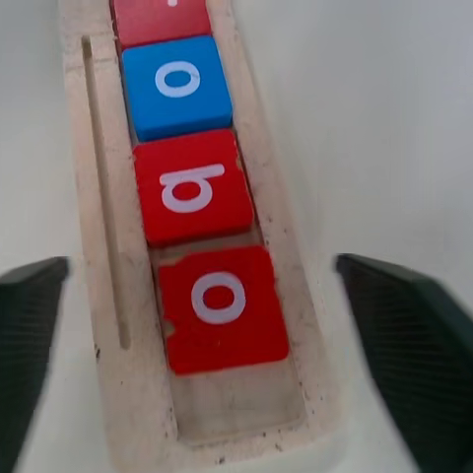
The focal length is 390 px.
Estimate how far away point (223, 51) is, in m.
0.13
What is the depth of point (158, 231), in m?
0.11
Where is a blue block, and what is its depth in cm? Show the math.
Pixel: (176, 88)
Edge pixels: (128, 96), (225, 79)
Span in the image = √((225 − 128)² + (96 − 79)²) = 98 px
Real span ≈ 3.0 cm
Depth = focal length × real span ÷ span in the image = 390 × 3.0 ÷ 98 = 11.9 cm
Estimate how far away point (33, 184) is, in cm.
12.7
